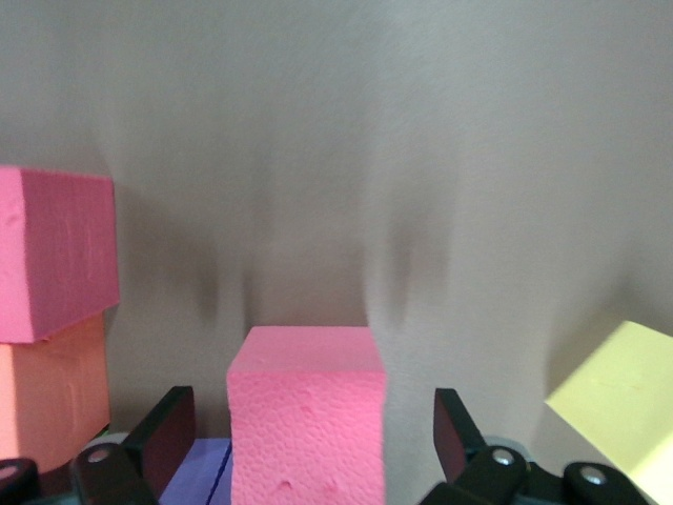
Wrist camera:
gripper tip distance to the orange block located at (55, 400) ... 11.0 cm
